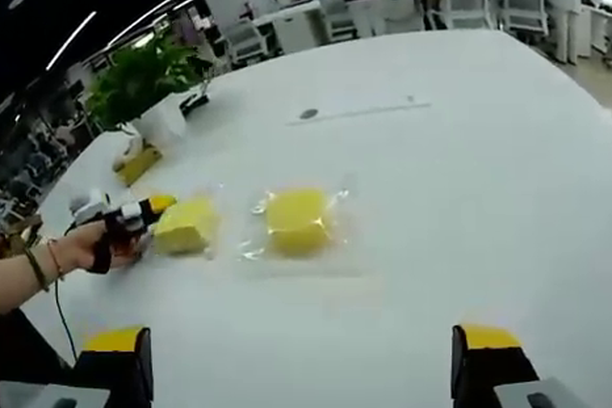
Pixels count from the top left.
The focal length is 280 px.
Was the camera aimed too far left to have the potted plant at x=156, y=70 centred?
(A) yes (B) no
B
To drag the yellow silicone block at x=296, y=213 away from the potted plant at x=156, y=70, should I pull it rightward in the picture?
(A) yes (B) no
A
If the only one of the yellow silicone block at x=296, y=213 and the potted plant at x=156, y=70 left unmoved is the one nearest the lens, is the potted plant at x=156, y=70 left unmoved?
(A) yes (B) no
B
